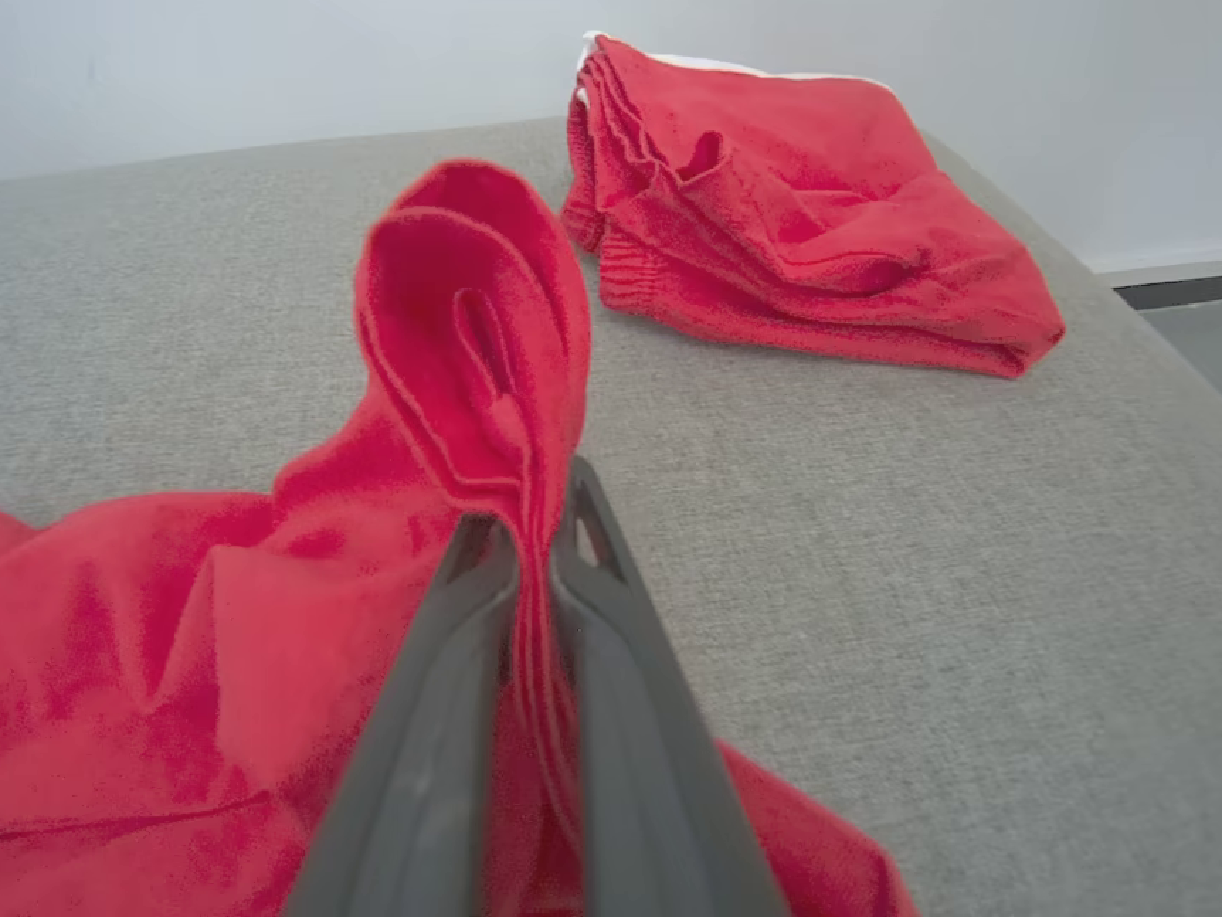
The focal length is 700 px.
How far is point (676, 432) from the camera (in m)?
0.207
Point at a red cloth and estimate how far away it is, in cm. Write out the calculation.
Pixel: (783, 231)
Edge pixels: (575, 174), (1025, 249)
Apparent size = √((1025 - 575)² + (249 - 174)²) = 456 px
Actual size ≈ 14.9 cm
Depth = focal length × actual size / apparent size = 700 × 14.9 / 456 = 22.9 cm
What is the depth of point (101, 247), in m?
0.282
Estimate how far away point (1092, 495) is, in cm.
19.7
